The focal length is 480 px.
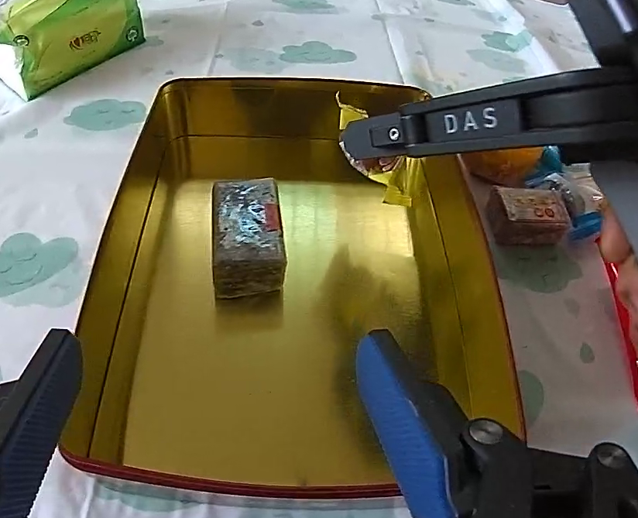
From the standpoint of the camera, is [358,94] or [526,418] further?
[358,94]

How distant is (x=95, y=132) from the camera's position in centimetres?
31.7

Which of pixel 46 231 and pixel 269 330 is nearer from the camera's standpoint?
pixel 269 330

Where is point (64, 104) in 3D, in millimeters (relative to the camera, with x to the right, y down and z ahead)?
(-206, -127, 335)

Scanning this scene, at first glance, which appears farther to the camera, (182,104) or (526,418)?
(182,104)

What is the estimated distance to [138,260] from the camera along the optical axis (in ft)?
0.81

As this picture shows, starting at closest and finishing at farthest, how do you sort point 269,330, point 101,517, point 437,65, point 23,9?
point 101,517 < point 269,330 < point 23,9 < point 437,65

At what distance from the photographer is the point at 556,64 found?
432mm

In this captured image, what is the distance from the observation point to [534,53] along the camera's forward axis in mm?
446

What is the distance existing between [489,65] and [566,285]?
0.849 feet

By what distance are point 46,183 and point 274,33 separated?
10.50 inches

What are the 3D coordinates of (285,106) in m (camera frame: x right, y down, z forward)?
(-0.020, -0.099, 0.300)

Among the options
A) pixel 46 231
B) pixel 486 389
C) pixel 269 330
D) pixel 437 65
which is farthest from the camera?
pixel 437 65

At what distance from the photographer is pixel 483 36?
0.47 metres

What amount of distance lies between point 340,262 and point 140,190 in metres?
0.12

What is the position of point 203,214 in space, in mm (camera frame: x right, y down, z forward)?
(-69, -27, 278)

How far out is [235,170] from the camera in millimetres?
303

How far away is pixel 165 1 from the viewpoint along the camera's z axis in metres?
0.47

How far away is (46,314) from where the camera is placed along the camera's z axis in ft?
0.73

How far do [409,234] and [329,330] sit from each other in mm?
83

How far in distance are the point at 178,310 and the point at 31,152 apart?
0.18m

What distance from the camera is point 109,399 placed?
0.657 feet

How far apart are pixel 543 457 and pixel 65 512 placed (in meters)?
0.19
